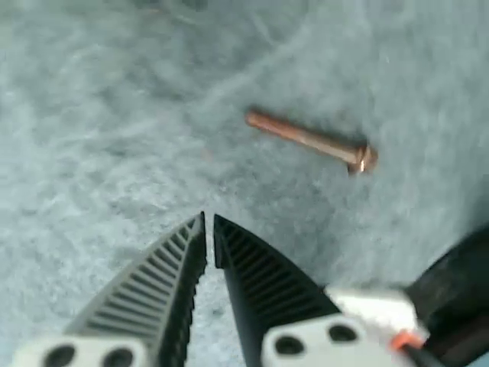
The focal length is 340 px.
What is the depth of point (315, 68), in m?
0.183
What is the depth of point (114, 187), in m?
0.213
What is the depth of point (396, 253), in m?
0.232
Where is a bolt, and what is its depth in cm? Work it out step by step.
Position in the image: (309, 141)
Opposite edges: (262, 130), (375, 164)
Size in pixels = sqrt((375 - 262)^2 + (164 - 130)^2) = 118 px
Actual size: about 6.9 cm
Depth = focal length * actual size / size in pixels = 340 * 6.9 / 118 = 19.9 cm
